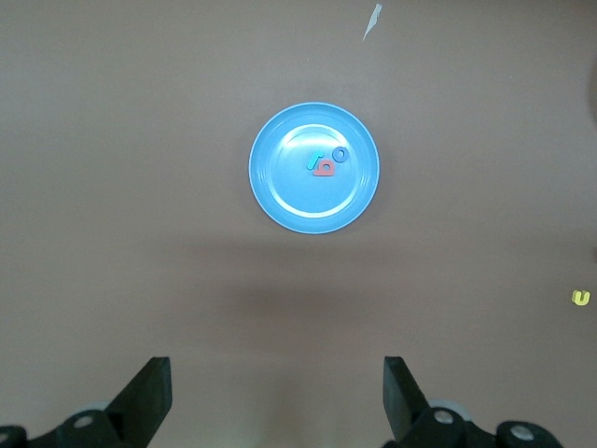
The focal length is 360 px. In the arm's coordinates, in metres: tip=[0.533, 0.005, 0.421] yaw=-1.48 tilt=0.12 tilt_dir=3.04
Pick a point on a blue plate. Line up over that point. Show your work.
Blue plate: pixel (313, 161)
Spot straight below the gripper: (300, 214)
Offset right in the image ≈ 0.022 m
Offset up in the image ≈ 0.082 m
Image right, in the arm's axes = (cos(yaw), sin(yaw)) = (cos(-1.48), sin(-1.48)) = (0.091, -0.996)
Image up, in the arm's axes = (-sin(yaw), cos(yaw)) = (0.996, 0.091)
Move = offset right * image right + offset up * image up = 0.022 * (0.091, -0.996) + 0.082 * (0.996, 0.091) = (0.084, -0.014) m
Goal = tip + move = (0.533, 0.005) + (0.084, -0.014) = (0.617, -0.009) m
Distance to move = sqrt(0.084^2 + (-0.014)^2) = 0.085 m
Lined up before the move (within 0.02 m)? 0.085 >= 0.02, so no
